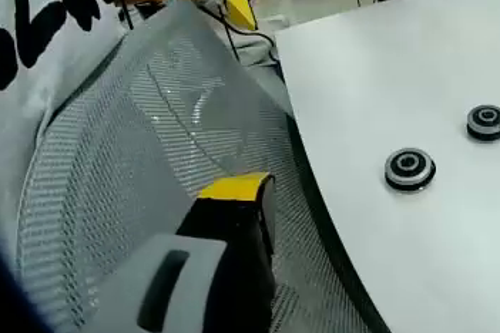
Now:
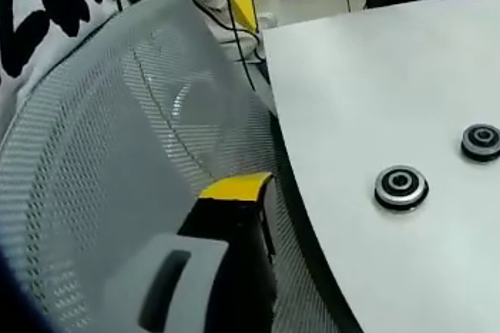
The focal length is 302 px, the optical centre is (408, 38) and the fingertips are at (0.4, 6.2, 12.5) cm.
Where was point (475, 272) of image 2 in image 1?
[482, 249]
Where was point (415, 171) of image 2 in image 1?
[422, 152]
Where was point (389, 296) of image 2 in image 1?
[401, 276]
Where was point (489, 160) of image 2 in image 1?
[493, 138]
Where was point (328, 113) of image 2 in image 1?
[338, 103]
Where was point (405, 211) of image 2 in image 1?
[413, 191]
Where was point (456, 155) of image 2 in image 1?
[461, 136]
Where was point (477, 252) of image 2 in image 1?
[485, 229]
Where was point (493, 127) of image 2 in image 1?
[497, 107]
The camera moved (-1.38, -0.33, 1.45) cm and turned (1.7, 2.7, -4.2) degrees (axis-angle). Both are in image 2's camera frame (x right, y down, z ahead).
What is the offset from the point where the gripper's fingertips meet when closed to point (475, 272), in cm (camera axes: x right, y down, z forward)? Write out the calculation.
Same point in image 1: (482, 249)
Lens distortion: too large to triangulate
Depth ≈ 16.6 cm
Right of the camera ≈ 4.8 cm
Down from the camera ≈ 16.9 cm
From the fingertips = (right, down, depth) - fingertips = (4.8, 16.9, 16.6) - (0.4, 6.2, 12.5) = (4.4, 10.7, 4.1) cm
Between the fingers? no
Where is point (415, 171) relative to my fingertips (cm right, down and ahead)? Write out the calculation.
Same point in image 1: (422, 152)
Lens distortion: small
With the camera's turn undone = (422, 152) rotated by (-1.7, -2.7, 4.2) degrees = (399, 163)
Disparity in x = 399 - 415 = -16 px
Pixels from centre = 399 - 408 = -9 px
Depth = (focal length * move right - pixels from centre * move ahead) / disparity = (302 * (-1.38) - (-9) * 1.45) / (-16) = (-416.76 - (-13.05)) / (-16) = -403.71 / (-16) = 25.2 cm
Right of the camera ≈ 0.6 cm
Down from the camera ≈ 11.9 cm
From the fingertips = (right, down, depth) - fingertips = (0.6, 11.9, 25.2) - (0.4, 6.2, 12.5) = (0.2, 5.7, 12.7) cm
Between the fingers? no
